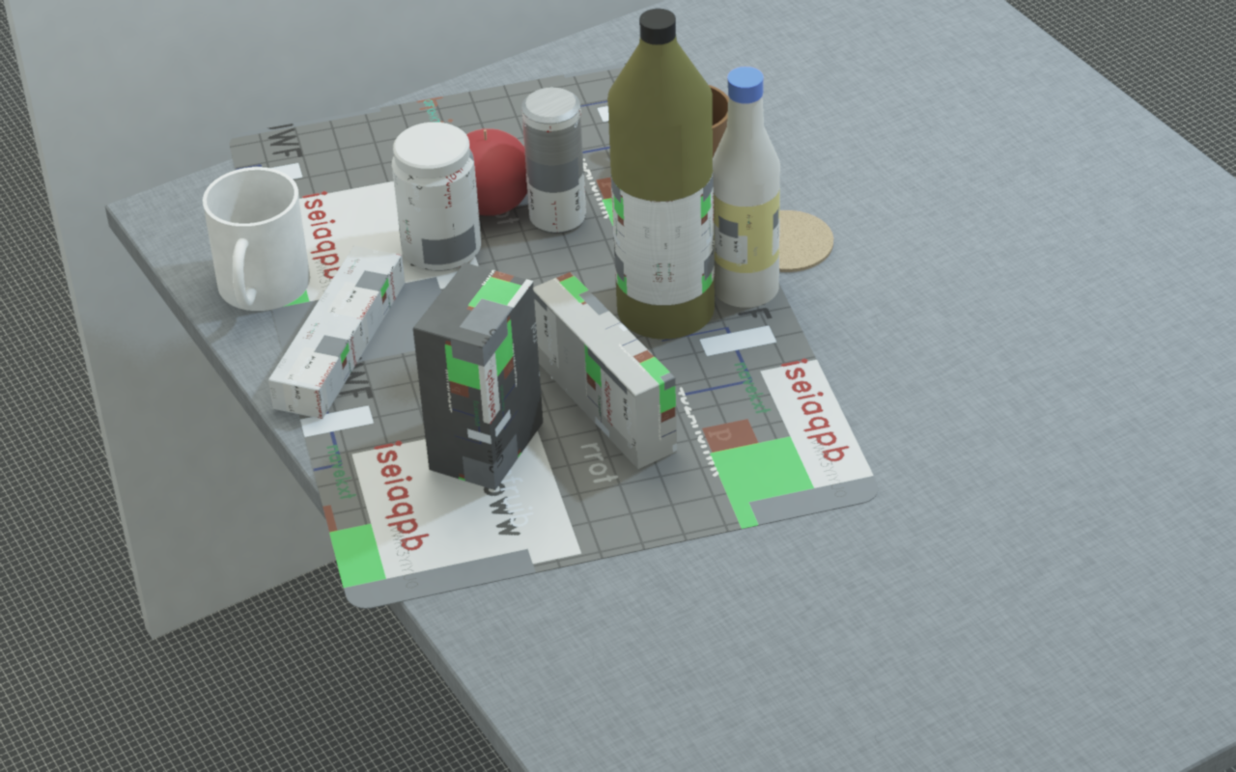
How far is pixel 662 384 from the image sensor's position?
2170 millimetres

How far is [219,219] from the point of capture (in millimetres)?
2328

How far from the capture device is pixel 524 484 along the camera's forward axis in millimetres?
2207

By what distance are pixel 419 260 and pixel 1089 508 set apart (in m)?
0.66

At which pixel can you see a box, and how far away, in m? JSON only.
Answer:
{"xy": [605, 371], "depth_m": 2.192}

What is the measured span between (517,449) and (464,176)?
0.28m

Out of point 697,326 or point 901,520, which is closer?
point 901,520

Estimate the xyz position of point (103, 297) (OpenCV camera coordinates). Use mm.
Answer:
(-539, -93, 2766)

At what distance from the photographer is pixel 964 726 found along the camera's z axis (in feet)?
6.55

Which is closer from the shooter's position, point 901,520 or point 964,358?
point 901,520

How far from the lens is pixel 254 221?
2420mm

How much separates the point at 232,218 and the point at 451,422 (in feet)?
1.21

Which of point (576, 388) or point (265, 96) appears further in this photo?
point (265, 96)

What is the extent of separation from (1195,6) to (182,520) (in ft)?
6.03

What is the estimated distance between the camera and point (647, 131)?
2.19 metres

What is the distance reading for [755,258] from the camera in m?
2.33

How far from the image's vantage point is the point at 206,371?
2900 mm

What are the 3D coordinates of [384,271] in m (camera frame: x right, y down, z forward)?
(-0.209, -0.103, 2.367)
